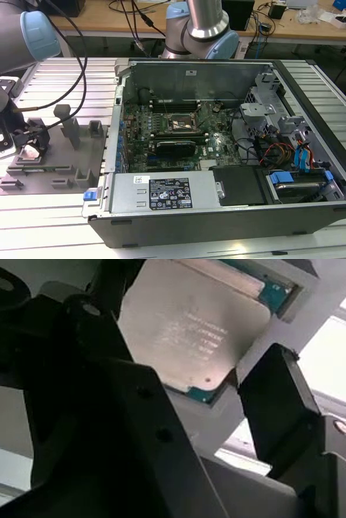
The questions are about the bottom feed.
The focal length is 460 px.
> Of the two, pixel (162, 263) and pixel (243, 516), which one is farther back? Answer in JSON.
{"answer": "pixel (162, 263)"}
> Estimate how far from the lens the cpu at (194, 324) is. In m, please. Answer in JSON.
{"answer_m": 0.144}
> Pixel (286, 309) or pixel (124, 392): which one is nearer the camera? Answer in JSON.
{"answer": "pixel (124, 392)"}
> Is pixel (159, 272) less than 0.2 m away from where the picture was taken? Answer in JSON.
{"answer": true}
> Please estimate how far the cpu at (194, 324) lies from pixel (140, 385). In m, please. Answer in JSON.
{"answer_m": 0.061}
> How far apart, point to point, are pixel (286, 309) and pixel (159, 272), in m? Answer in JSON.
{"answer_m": 0.041}
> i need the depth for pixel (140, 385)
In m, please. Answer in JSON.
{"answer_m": 0.088}
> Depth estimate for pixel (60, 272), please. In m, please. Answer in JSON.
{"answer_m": 0.148}
